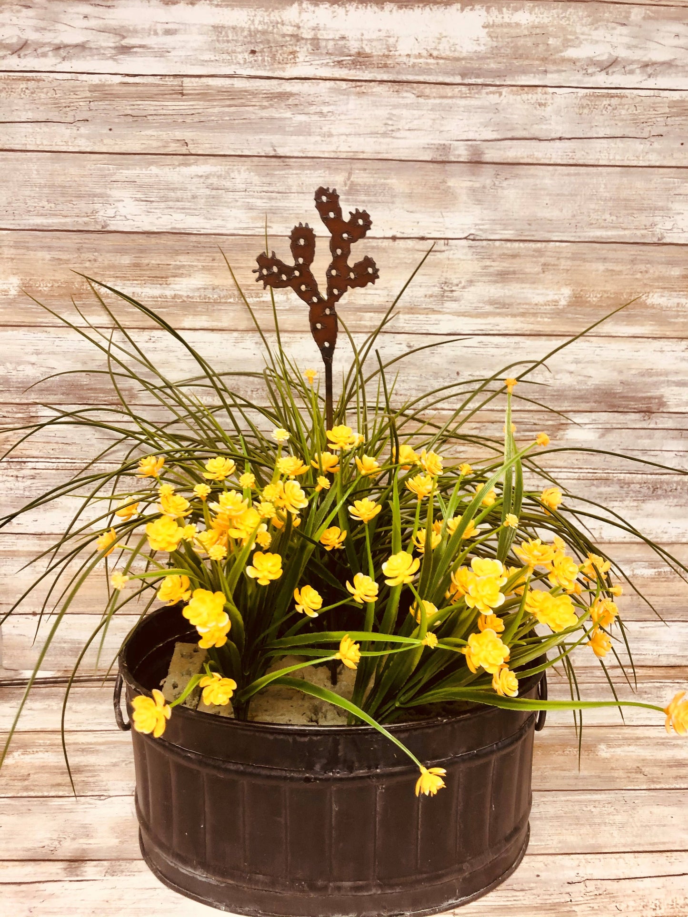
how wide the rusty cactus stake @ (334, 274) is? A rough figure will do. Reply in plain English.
Just about 10 cm.
